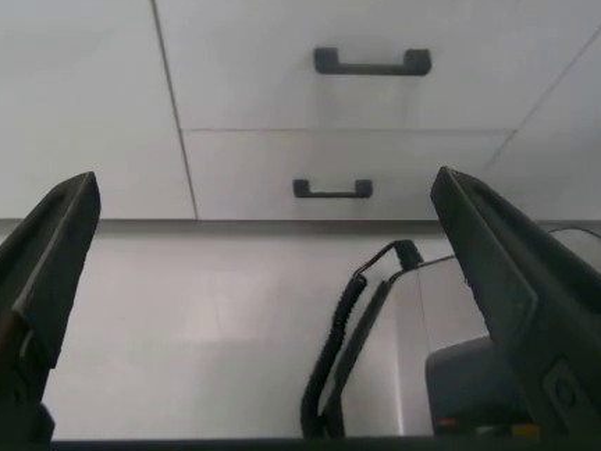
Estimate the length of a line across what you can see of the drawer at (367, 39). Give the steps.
Real span ≈ 39.3 cm
Opposite edges: (163, 39), (589, 39)
Span in the image = 589 − 163 = 426 px
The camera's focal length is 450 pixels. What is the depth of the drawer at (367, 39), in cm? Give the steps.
Distance = focal length × real span ÷ span in the image = 450 × 39.3 ÷ 426 = 41.5 cm
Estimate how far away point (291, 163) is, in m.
0.595
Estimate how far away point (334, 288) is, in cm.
78.6
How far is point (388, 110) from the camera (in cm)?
50.1
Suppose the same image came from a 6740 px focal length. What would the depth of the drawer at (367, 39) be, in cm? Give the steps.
Distance = focal length × real span ÷ span in the image = 6740 × 39.3 ÷ 426 = 621.8 cm
